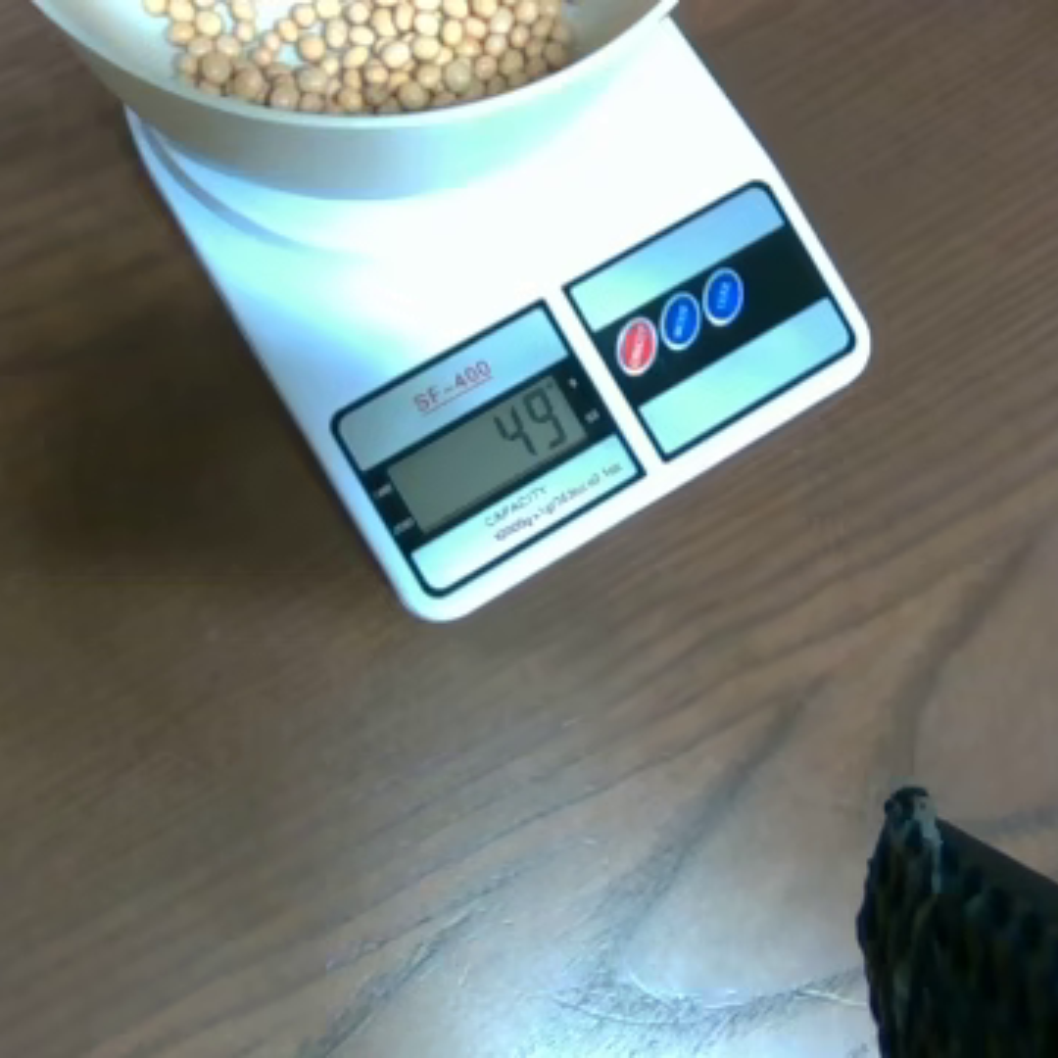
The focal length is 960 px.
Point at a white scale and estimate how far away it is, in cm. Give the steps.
Position in the image: (542, 333)
Edges: (273, 383), (733, 111)
Apparent size = √((733 - 273)² + (383 - 111)²) = 534 px
Physical size ≈ 15.1 cm
Depth = focal length × physical size / apparent size = 960 × 15.1 / 534 = 27.1 cm
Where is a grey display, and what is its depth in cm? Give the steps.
Position in the image: (521, 436)
Edges: (407, 498), (569, 407)
Apparent size = √((569 - 407)² + (498 - 407)²) = 186 px
Physical size ≈ 5.0 cm
Depth = focal length × physical size / apparent size = 960 × 5.0 / 186 = 25.8 cm
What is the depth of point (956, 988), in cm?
8.4
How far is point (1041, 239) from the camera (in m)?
0.292
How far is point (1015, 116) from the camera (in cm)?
29.9
